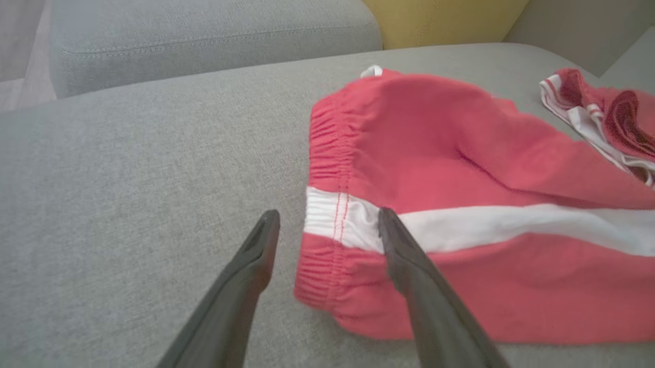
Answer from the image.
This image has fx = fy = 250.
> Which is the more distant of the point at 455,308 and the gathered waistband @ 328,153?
the gathered waistband @ 328,153
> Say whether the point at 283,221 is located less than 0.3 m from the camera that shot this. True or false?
true
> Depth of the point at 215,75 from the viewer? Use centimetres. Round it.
about 25 cm
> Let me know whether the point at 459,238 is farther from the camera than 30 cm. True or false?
false
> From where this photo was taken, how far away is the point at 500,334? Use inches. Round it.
about 5 in
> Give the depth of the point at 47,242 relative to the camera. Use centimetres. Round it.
about 13 cm
